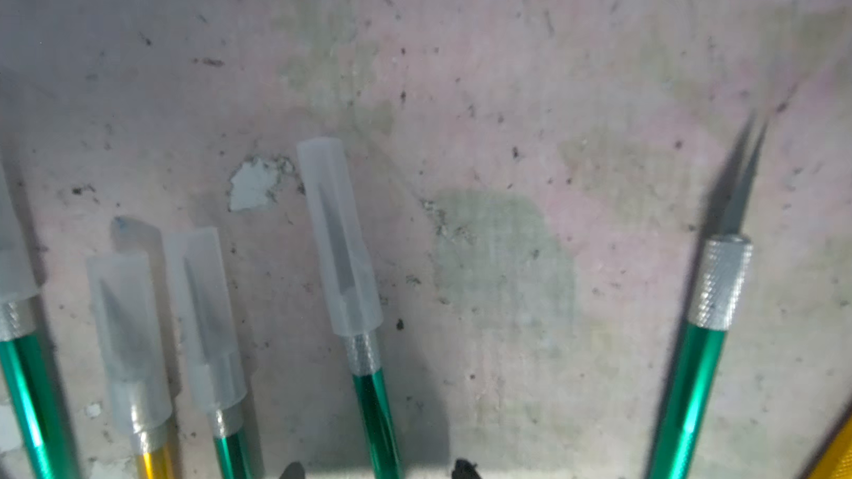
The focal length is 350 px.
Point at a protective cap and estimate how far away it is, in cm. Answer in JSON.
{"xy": [344, 264], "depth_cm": 8.6}
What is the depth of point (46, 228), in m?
0.083
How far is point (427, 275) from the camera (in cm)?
8.7
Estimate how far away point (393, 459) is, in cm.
9.6
